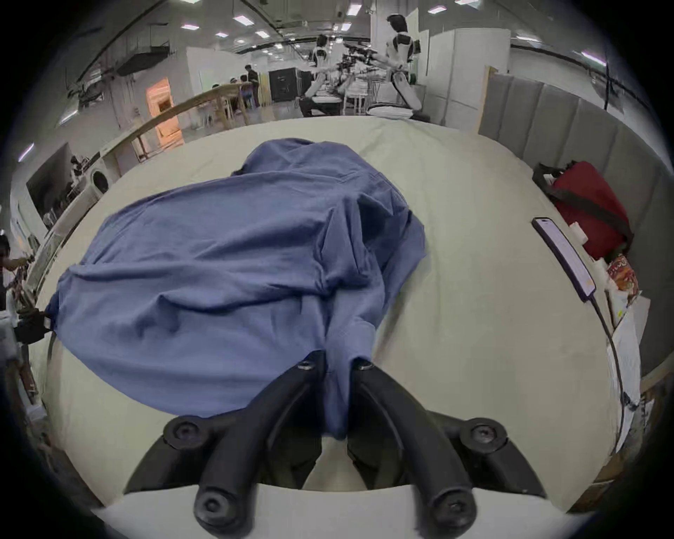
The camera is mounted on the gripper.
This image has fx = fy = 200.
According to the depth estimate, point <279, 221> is 5.9in from the camera.
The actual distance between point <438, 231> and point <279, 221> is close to 6.3in.
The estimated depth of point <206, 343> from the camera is 4.3in.
